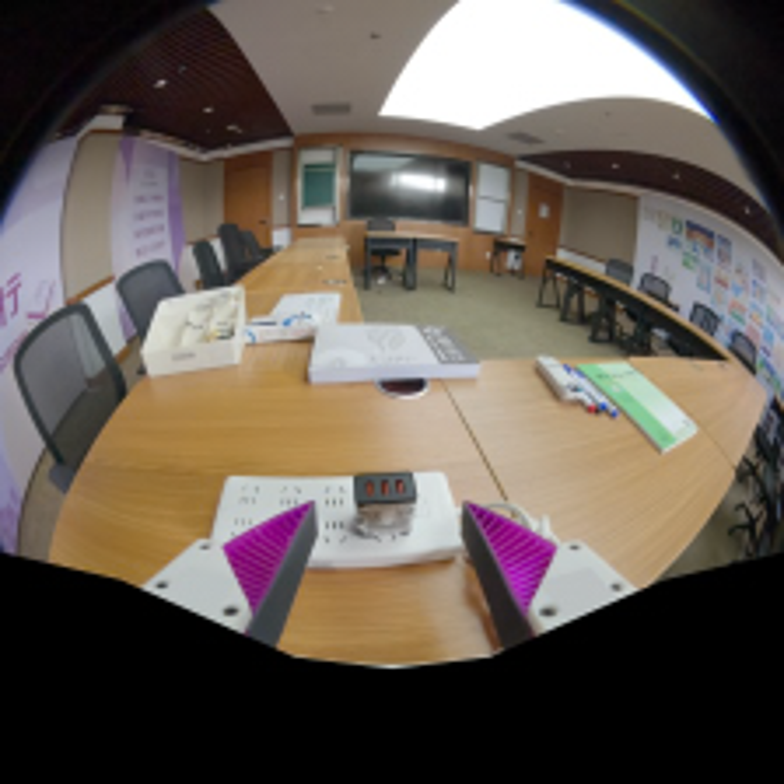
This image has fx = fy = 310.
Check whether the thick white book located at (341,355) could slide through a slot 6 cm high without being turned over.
yes
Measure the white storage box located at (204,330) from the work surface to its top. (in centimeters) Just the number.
10.5
